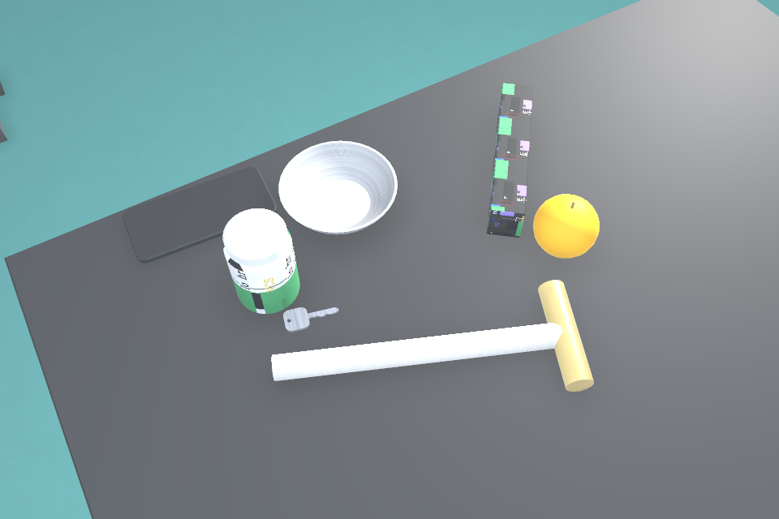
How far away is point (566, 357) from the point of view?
27.66 inches

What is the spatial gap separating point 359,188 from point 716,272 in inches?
15.61

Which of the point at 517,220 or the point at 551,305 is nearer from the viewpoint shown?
the point at 551,305

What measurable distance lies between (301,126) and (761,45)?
4.454 ft

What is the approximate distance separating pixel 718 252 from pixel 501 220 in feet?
0.777

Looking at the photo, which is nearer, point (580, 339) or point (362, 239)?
point (580, 339)

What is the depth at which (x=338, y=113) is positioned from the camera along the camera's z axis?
7.038ft

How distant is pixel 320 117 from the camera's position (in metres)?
2.138

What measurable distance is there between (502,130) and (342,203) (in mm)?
199

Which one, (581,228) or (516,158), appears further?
(516,158)

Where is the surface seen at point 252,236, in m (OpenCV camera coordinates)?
(-0.126, -0.021, 0.687)

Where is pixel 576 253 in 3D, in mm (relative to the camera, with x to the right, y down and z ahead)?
(192, -6, 763)

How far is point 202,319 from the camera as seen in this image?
2.472 ft

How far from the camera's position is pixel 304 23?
2372mm

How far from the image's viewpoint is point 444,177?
859mm

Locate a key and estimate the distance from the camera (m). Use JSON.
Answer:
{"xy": [303, 318], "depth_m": 0.751}

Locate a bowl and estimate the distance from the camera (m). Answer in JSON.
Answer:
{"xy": [337, 187], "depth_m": 0.845}

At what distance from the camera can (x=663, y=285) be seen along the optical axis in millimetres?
776

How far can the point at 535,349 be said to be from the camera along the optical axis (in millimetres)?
719
